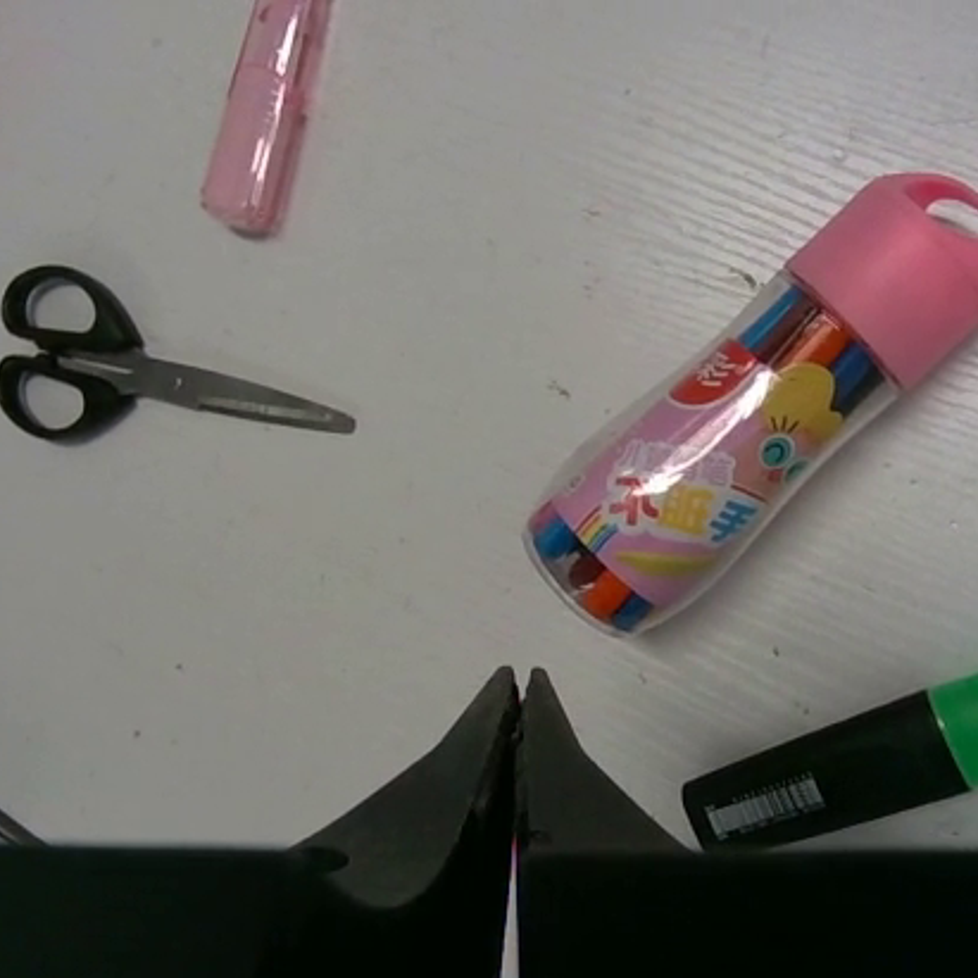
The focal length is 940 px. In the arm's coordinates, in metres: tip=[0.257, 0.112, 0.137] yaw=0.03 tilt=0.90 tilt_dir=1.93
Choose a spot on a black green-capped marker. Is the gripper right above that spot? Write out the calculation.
Black green-capped marker: at (936, 743)
Going straight down, the gripper lands at: (708, 623)
Gap right in the picture: about 0.061 m
Gap up in the picture: about -0.027 m
Picture right, in the arm's axes = (cos(yaw), sin(yaw)) = (cos(0.03), sin(0.03)) = (1.000, 0.030)
Picture up, in the arm's axes = (-sin(yaw), cos(yaw)) = (-0.030, 1.000)
Move = gap right * picture right + gap up * picture up = 0.061 * (1.000, 0.030) + (-0.027) * (-0.030, 1.000) = (0.062, -0.025) m
Goal = tip + move = (0.257, 0.112) + (0.062, -0.025) = (0.319, 0.087) m
Length of the move = sqrt(0.062^2 + (-0.025)^2) = 0.067 m
Lined up (within 0.02 m)? 0.067 >= 0.02, so no
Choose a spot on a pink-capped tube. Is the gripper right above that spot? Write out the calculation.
Pink-capped tube: at (251, 177)
Going straight down, the gripper lands at: (708, 623)
Gap right in the picture: about -0.151 m
Gap up in the picture: about 0.141 m
Picture right, in the arm's axes = (cos(yaw), sin(yaw)) = (cos(0.03), sin(0.03)) = (1.000, 0.030)
Picture up, in the arm's axes = (-sin(yaw), cos(yaw)) = (-0.030, 1.000)
Move = gap right * picture right + gap up * picture up = -0.151 * (1.000, 0.030) + 0.141 * (-0.030, 1.000) = (-0.155, 0.136) m
Goal = tip + move = (0.257, 0.112) + (-0.155, 0.136) = (0.102, 0.248) m
Length of the move = sqrt((-0.155)^2 + 0.136^2) = 0.206 m
Lined up (within 0.02 m)? 0.206 >= 0.02, so no
